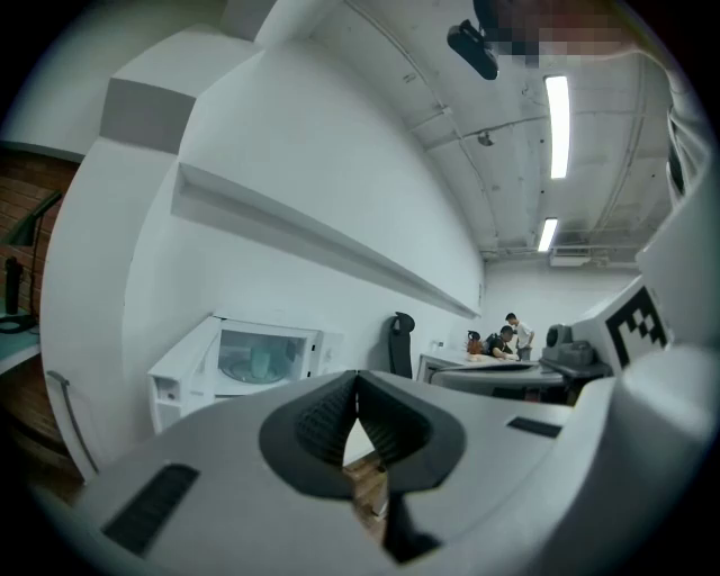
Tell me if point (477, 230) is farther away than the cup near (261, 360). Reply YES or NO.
YES
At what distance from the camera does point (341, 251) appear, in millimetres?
Approximately 1037 mm.
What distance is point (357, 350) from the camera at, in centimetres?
Depth: 111.2 cm.
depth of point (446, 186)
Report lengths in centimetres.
201.6 cm, roughly.
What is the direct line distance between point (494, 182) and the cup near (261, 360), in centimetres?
Best guess: 311.2 cm.
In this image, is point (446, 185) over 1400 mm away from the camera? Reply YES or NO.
YES
